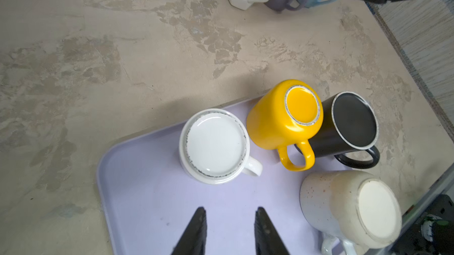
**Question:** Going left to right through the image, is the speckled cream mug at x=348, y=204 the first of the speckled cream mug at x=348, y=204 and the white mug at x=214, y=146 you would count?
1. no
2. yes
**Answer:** 1.

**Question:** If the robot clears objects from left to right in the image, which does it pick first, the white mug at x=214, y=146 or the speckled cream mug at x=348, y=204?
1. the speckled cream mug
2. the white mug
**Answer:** 2.

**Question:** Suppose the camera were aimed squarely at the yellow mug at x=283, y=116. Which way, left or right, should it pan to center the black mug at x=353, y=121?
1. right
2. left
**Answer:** 1.

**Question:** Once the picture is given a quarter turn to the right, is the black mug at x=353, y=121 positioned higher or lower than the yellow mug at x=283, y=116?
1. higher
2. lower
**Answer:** 2.

